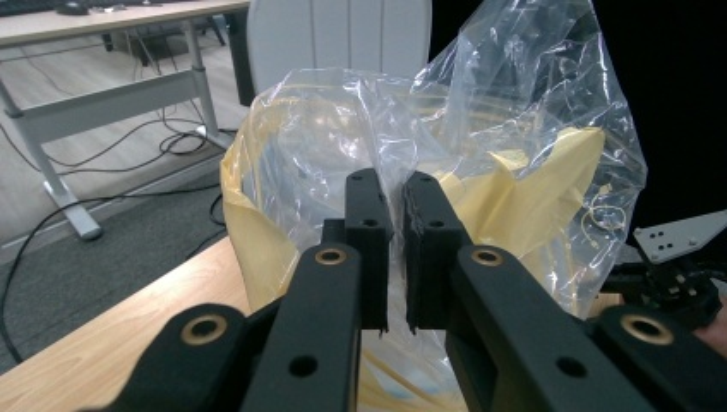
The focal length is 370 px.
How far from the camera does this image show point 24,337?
42.57 inches

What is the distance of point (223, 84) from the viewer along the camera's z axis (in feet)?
8.62

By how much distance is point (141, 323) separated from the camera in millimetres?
437

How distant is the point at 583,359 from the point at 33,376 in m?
0.52

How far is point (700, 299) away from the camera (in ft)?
1.17

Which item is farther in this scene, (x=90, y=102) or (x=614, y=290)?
(x=90, y=102)

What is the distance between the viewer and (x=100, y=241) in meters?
1.40

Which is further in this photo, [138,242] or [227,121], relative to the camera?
[227,121]

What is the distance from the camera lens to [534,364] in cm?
5.1

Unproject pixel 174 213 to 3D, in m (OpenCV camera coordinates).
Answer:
(-0.788, 0.031, 1.542)

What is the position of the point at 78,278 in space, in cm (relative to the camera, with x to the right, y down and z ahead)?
(-96.9, 24.6, 125.2)

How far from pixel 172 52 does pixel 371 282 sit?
3.46 meters

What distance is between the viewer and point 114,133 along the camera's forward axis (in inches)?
80.31

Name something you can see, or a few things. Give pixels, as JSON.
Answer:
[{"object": "clear plastic bag", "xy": [515, 162]}]

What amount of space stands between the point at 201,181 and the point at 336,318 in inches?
72.38

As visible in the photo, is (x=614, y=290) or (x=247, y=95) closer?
(x=614, y=290)

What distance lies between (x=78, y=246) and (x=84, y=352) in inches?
48.37

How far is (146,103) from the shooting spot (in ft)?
5.53
